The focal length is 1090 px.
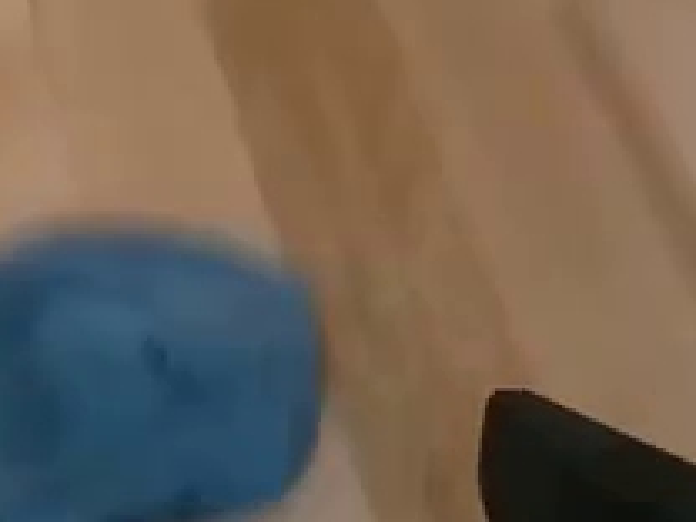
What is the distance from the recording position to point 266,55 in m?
0.284

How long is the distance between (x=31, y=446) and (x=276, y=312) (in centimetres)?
6.3

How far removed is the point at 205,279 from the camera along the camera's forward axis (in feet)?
0.798

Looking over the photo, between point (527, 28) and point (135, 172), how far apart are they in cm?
11.1

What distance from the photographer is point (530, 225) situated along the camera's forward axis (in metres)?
0.274

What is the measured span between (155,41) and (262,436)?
0.110m

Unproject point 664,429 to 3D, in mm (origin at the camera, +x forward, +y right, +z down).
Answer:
(257, 68, 37)

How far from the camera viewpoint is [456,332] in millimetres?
260

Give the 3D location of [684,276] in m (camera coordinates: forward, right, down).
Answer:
(0.275, 0.077, 0.004)

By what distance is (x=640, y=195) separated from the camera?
0.927ft

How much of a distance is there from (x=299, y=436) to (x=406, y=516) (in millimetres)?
28

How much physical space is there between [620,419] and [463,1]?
0.381ft

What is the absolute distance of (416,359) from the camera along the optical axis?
25.5 cm

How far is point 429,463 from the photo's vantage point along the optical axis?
0.246 m

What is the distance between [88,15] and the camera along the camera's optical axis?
0.280 metres

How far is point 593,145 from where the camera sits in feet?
0.939

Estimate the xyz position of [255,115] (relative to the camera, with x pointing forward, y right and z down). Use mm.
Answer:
(276, -24, -37)
